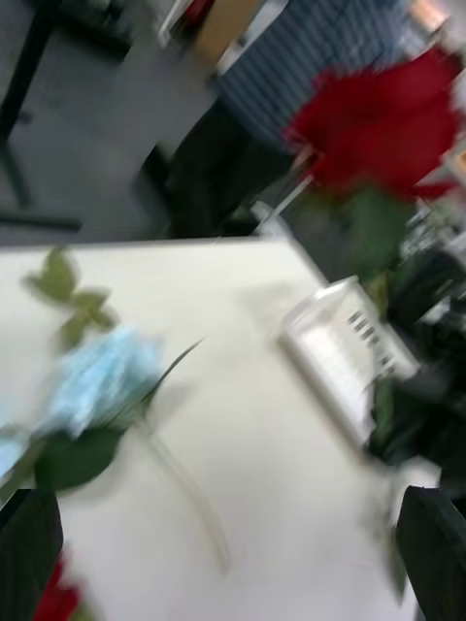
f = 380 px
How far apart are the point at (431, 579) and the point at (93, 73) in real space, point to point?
3.41 m
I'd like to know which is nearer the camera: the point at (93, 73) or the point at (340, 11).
the point at (340, 11)
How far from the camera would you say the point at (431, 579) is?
0.09 m
